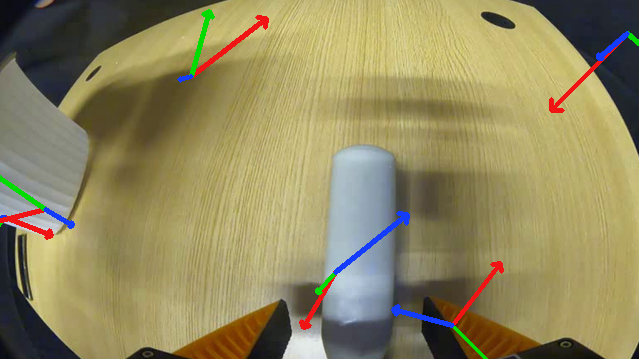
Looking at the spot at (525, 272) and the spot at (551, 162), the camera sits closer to the spot at (525, 272).
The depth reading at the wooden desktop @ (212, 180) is one hundred ninety-seven millimetres.
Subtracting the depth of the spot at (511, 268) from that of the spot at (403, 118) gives fifty-eight millimetres.
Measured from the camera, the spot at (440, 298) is one hundred thirty-five millimetres away.
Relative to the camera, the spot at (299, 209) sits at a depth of one hundred seventy-four millimetres.
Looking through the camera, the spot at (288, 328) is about one hundred thirty-one millimetres away.
